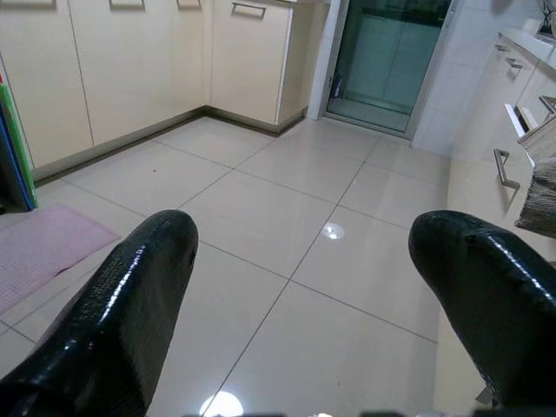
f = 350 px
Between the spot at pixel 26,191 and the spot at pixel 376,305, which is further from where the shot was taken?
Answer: The spot at pixel 26,191
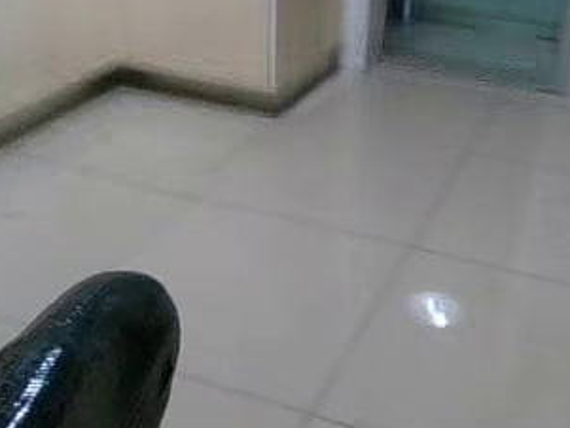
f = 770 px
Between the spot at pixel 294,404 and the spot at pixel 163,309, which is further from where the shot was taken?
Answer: The spot at pixel 294,404
